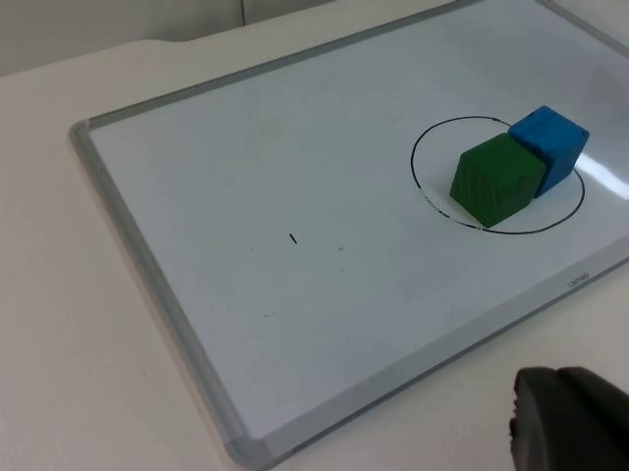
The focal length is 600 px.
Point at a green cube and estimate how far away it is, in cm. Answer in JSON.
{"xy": [498, 176], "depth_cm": 48.0}
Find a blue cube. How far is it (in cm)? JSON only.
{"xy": [548, 134], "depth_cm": 51.0}
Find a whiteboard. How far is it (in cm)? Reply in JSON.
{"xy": [313, 285], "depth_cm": 47.3}
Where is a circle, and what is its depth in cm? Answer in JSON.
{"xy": [551, 210], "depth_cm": 52.6}
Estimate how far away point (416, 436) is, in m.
0.396
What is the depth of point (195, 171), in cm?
55.7
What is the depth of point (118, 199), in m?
0.534
